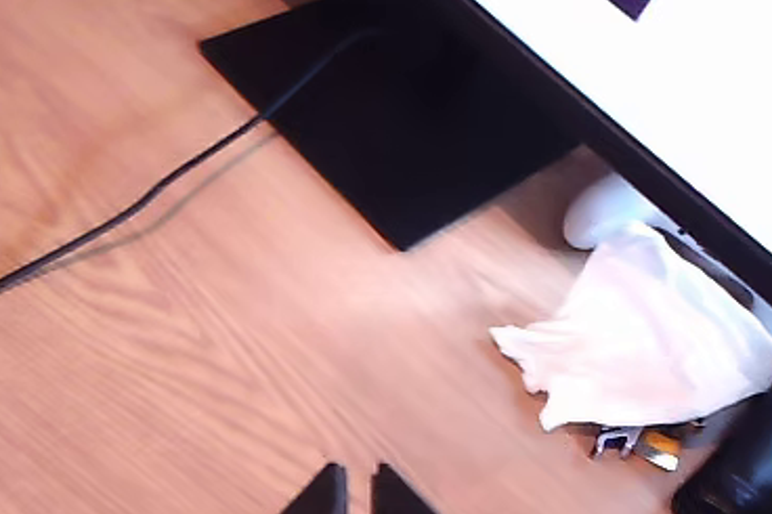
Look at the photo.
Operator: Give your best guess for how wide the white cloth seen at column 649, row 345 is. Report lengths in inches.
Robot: Just about 4.4 inches.
